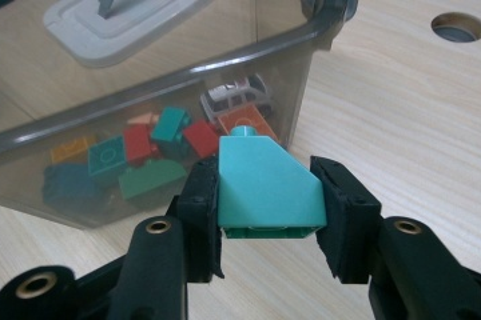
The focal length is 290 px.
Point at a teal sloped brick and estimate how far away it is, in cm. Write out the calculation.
Position in the image: (266, 186)
Edges: (219, 181), (321, 181)
Span in the image = 321 − 219 = 102 px
Real span ≈ 3.2 cm
Distance from the camera = focal length × real span ÷ span in the image = 290 × 3.2 ÷ 102 = 9.1 cm
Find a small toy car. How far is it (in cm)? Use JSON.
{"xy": [237, 94], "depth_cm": 14.8}
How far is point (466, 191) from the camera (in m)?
0.21
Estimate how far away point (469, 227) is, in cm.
19.8
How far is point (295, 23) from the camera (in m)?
0.19
